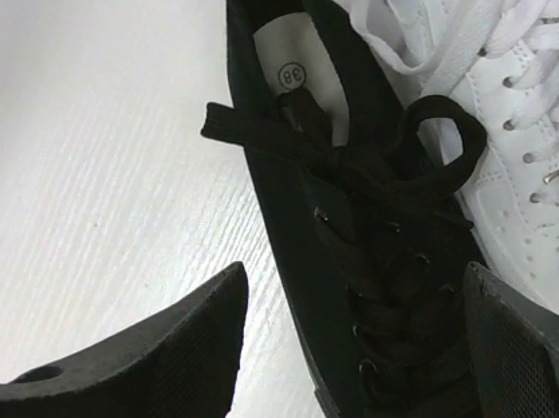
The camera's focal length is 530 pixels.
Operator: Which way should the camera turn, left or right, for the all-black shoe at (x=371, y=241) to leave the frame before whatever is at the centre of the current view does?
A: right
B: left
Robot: B
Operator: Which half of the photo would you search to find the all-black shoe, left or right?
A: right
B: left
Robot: A
